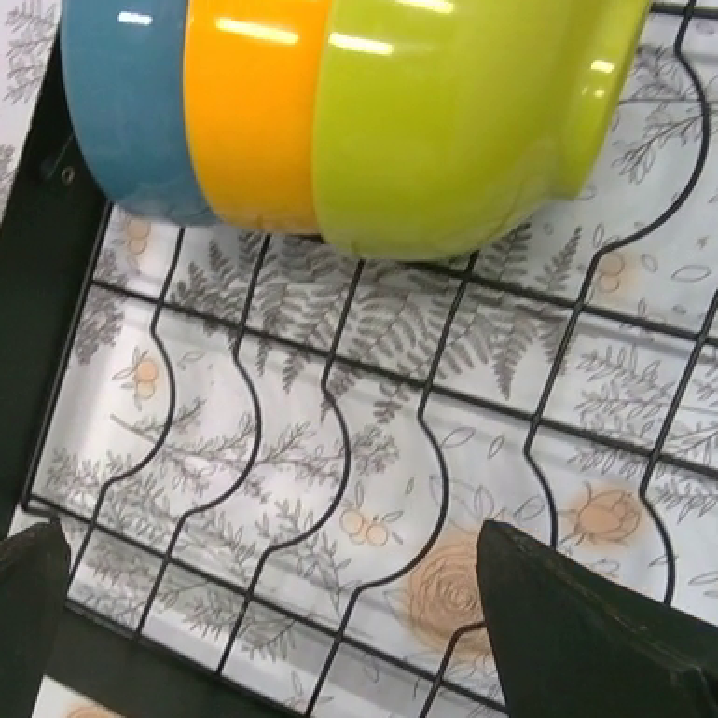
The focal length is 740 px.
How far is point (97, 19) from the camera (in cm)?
17.3
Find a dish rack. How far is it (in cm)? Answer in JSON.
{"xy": [269, 429], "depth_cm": 28.4}
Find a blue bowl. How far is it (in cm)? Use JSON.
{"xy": [120, 36], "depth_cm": 17.4}
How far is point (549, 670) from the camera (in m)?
0.109
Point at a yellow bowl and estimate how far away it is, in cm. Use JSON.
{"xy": [469, 101], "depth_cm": 15.4}
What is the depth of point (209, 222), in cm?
22.4
